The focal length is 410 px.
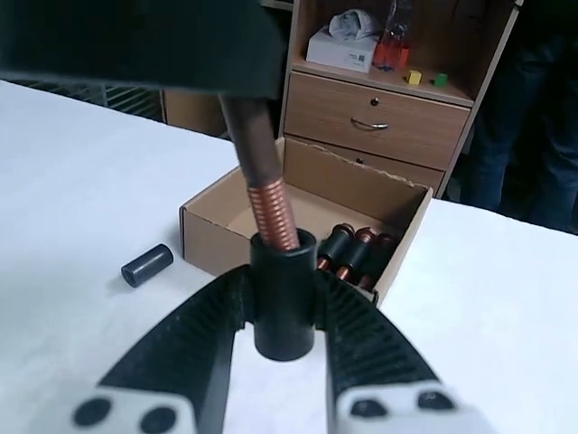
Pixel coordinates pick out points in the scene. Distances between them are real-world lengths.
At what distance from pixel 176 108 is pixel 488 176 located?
100.4 centimetres

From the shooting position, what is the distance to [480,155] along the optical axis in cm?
128.2

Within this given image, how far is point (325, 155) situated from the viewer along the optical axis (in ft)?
1.29

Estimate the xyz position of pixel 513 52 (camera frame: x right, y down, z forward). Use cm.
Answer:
(57.1, -43.4, 107.9)

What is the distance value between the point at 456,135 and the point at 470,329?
2.926 feet

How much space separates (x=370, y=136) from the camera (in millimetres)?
1178

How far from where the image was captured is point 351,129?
3.892 feet

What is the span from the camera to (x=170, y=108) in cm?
122.0

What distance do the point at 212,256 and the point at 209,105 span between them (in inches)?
47.73

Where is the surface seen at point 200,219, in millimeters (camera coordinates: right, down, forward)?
(-68, 1, 287)

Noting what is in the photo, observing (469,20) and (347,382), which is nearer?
(347,382)

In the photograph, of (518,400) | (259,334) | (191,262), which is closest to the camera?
(259,334)

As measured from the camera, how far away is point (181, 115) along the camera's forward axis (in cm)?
127.9

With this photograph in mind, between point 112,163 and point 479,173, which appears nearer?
point 112,163

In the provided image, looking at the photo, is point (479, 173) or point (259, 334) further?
point (479, 173)

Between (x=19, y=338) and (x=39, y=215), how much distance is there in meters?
0.13

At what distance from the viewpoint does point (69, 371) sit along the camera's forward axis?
0.23m

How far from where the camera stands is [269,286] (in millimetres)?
116

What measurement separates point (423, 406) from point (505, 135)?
1.32 meters

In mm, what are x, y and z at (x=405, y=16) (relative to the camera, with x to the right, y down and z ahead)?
(296, -545, 1113)

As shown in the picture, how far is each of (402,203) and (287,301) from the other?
280mm

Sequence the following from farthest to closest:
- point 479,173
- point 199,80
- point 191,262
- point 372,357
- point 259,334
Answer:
point 479,173 → point 191,262 → point 259,334 → point 372,357 → point 199,80

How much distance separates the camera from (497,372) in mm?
271
